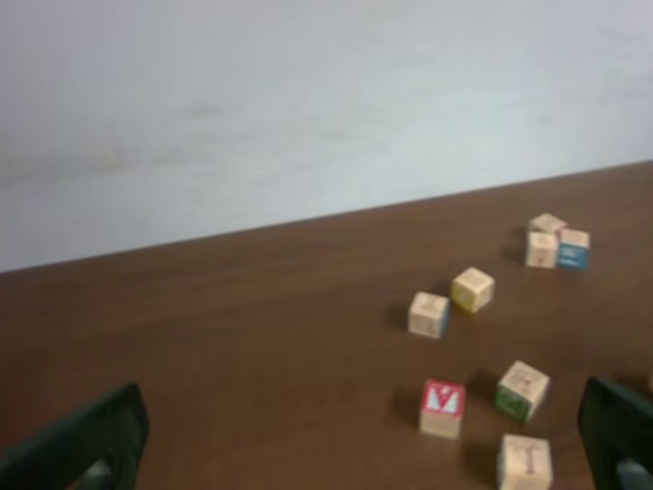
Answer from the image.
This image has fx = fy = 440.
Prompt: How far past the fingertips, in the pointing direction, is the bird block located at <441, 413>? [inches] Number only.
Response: 6.9

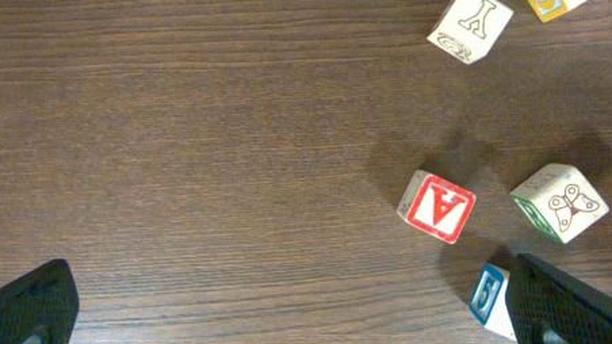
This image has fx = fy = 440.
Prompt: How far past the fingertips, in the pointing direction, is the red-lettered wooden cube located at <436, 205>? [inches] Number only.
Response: 5.0

